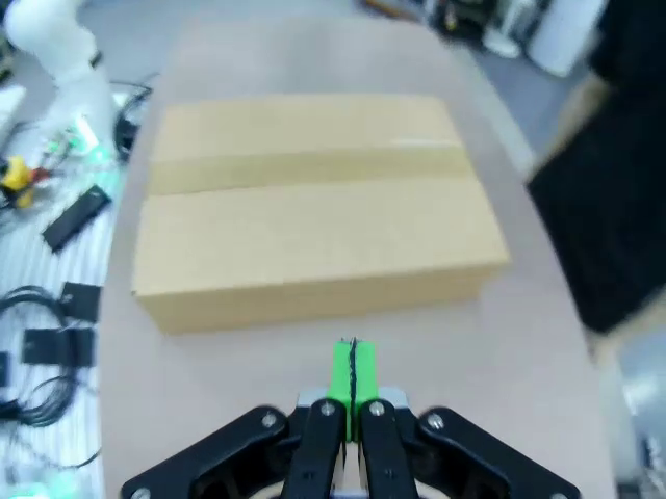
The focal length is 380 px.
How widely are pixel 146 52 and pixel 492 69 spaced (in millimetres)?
2507

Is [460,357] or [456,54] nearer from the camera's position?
[460,357]

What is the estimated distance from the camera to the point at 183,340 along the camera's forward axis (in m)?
0.374

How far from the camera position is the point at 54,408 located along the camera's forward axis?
1.400 ft

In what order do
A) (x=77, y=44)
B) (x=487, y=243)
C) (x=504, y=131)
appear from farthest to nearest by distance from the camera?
(x=504, y=131), (x=77, y=44), (x=487, y=243)

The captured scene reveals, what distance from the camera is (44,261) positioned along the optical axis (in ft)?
1.781

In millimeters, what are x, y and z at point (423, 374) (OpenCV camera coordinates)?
(95, 123, 383)

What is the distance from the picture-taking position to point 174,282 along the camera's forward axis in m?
0.293

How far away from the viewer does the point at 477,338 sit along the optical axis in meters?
0.408

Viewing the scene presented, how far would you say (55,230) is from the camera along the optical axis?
0.558 m

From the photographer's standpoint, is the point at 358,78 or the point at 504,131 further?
the point at 504,131

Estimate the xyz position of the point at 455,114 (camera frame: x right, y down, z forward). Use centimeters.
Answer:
(21.1, -25.4, 60.2)

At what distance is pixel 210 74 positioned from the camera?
23.48 inches

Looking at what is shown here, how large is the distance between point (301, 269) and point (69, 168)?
2.153 feet

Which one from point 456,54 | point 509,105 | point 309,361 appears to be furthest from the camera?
point 456,54

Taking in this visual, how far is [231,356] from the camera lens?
1.222ft

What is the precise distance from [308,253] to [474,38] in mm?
2962

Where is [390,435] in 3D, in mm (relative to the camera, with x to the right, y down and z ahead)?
(15, 47, 92)

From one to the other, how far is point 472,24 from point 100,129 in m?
2.926

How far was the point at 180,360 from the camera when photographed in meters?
0.363

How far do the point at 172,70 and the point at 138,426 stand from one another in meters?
0.605

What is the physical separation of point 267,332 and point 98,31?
10.869ft

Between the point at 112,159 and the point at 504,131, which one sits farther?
the point at 504,131
